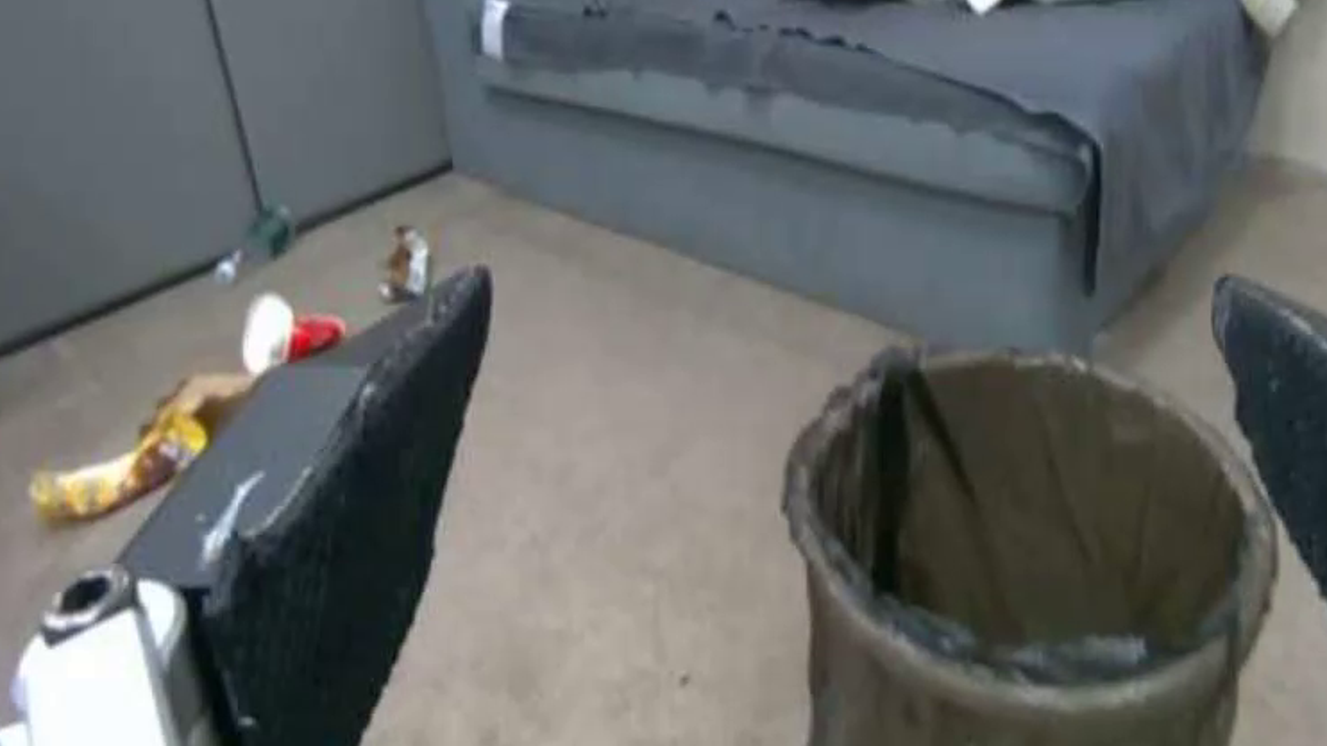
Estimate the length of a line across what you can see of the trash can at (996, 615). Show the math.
Real size ~ 21.0 cm
Edges: (808, 611), (1262, 621)
Size in pixels = sqrt((1262 - 808)**2 + (621 - 611)**2) = 454 px
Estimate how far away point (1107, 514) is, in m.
0.577
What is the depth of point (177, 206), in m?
1.621
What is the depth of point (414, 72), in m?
1.899
